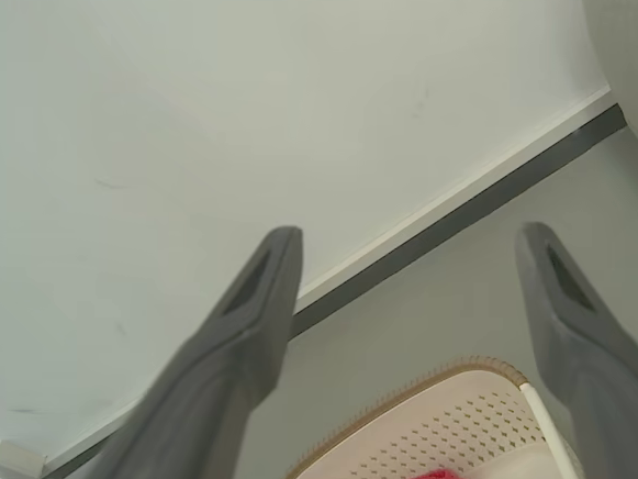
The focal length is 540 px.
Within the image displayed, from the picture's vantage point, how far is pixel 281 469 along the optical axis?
2.464 ft

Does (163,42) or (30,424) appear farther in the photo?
(30,424)

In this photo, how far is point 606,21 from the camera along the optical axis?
380 millimetres

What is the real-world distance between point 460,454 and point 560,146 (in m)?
0.400

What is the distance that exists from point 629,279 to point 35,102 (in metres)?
0.666

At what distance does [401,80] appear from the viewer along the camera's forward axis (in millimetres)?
607

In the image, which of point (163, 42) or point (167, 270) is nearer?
point (163, 42)

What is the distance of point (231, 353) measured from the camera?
0.301 feet

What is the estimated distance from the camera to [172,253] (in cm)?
76.9

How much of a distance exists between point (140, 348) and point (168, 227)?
0.242 meters

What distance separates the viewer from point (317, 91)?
0.617 m

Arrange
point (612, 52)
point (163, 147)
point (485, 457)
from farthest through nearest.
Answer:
point (163, 147), point (485, 457), point (612, 52)

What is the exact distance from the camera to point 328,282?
0.810m

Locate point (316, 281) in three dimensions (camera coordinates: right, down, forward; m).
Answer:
(-0.002, 0.061, 0.817)

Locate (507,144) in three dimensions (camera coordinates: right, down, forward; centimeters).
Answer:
(24.3, -12.2, 66.5)

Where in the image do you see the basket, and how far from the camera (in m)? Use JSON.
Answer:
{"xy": [429, 439], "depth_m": 0.526}

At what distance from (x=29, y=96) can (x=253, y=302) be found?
0.623 m

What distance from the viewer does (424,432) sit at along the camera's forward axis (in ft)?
1.710
